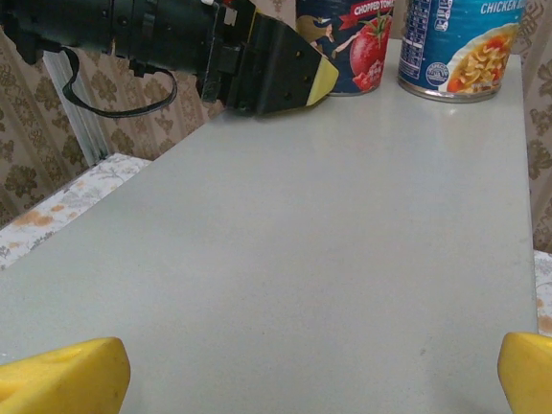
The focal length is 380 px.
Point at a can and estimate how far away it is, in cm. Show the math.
Location: (463, 24)
Edges: (406, 28), (512, 45)
Span in pixels = √((512 - 406)² + (45 - 28)²) = 107 px
Actual span ≈ 7.7 cm
Distance = focal length × actual span / span in pixels = 380 × 7.7 / 107 = 27.3 cm
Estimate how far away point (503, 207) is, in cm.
19.0
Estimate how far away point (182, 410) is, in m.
0.11
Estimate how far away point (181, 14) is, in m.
0.22
